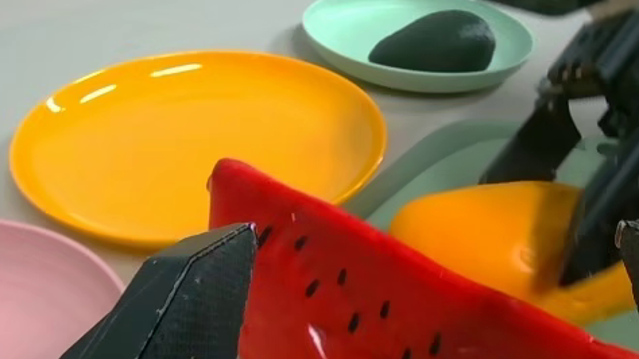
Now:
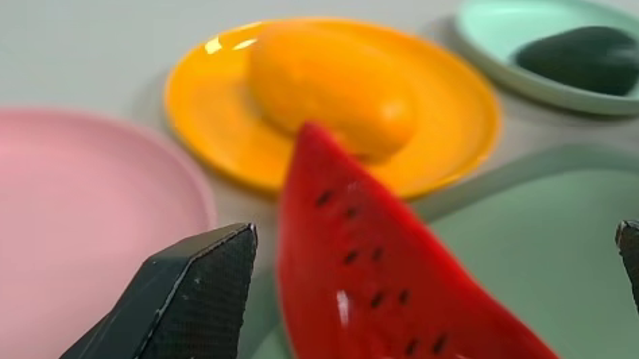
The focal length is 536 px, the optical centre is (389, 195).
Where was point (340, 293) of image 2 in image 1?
[310, 328]
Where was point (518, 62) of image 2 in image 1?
[380, 60]
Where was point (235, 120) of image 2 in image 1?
[107, 181]
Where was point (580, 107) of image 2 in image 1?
[447, 88]
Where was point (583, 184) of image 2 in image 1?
[474, 158]
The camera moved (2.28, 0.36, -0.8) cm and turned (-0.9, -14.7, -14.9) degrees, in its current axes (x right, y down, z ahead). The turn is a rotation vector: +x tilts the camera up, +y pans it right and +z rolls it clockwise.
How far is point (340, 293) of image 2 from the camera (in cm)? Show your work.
Same point in image 1: (310, 328)
Lens distortion: small
With the camera's turn undone = (310, 328) rotated by (0.9, 14.7, 14.9) degrees = (417, 311)
Parallax in x = 417 - 340 = 77 px
Pixels from centre = 417 - 389 = 28 px
Depth = (focal length · move right - pixels from centre · move ahead) / parallax = (536 · 2.28 - 28 · (-0.8)) / 77 = (1222.08 - (-22.4)) / 77 = 1244.48 / 77 = 16.2 cm
